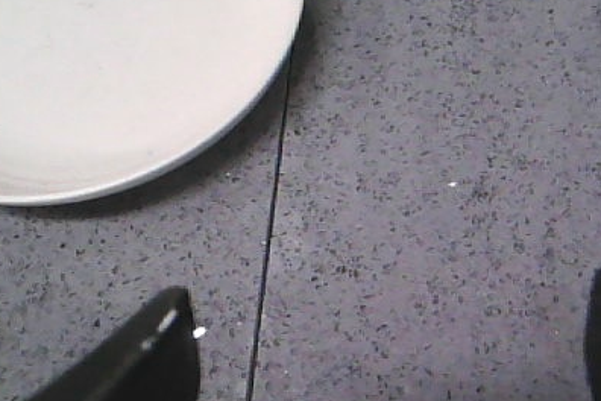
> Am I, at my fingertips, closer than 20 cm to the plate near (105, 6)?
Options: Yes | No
No
